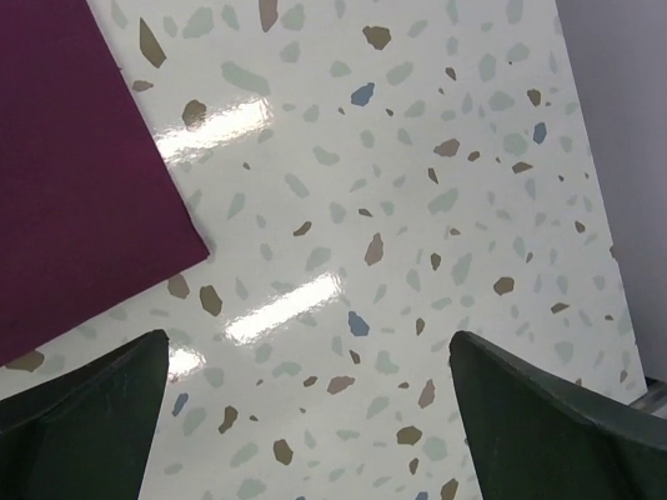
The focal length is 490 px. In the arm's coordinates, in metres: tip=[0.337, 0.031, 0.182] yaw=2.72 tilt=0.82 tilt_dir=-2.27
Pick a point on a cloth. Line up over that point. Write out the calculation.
Cloth: pixel (4, 165)
Going straight down, the gripper lands at: (235, 288)
Offset right in the picture: about -0.125 m
Offset up in the picture: about 0.071 m
Picture right, in the arm's axes = (cos(yaw), sin(yaw)) = (cos(2.72), sin(2.72)) = (-0.912, 0.409)
Picture up, in the arm's axes = (-sin(yaw), cos(yaw)) = (-0.409, -0.912)
Move = offset right * picture right + offset up * picture up = -0.125 * (-0.912, 0.409) + 0.071 * (-0.409, -0.912) = (0.085, -0.116) m
New position = tip + move = (0.337, 0.031) + (0.085, -0.116) = (0.422, -0.085) m
Length of the move = sqrt(0.085^2 + (-0.116)^2) = 0.144 m
Lined up already (within 0.02 m)? 0.144 >= 0.02, so no
